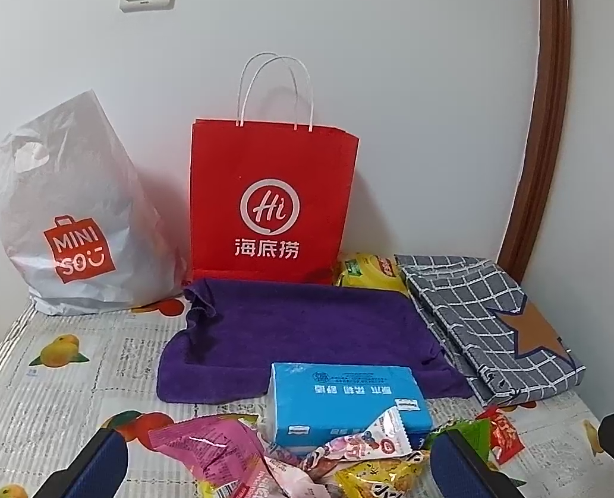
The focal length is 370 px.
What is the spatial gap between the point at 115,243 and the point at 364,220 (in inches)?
17.54

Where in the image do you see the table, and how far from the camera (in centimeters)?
[60,391], 32.7 centimeters

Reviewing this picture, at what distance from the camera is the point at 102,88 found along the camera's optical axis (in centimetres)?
49.9

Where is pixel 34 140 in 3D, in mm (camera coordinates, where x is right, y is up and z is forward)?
(-306, 147, 327)

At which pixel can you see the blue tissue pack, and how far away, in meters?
[346,403], 0.313 meters

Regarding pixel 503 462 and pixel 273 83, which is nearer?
pixel 503 462

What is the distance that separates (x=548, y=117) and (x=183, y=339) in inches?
32.85

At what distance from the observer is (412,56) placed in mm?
595

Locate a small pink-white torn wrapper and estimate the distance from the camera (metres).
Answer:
(370, 438), 0.258 metres

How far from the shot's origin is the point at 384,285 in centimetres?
61.4

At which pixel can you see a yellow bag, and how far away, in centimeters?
(370, 272), 62.8 centimeters

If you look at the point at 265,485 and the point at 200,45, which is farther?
the point at 200,45

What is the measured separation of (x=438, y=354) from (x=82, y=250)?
0.504 m

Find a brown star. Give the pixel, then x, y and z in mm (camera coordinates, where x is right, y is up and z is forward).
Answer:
(537,330), at (414, -122, 549)

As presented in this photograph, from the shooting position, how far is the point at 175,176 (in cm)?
58.7

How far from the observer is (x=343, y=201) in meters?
0.534

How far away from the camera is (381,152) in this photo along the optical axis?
0.656 meters

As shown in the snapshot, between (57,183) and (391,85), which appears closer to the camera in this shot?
(57,183)

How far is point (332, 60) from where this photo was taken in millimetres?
574

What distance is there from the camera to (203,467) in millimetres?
242

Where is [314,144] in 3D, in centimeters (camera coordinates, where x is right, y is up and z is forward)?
(1.1, 14.6, 49.4)

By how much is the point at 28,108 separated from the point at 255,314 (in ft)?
1.789
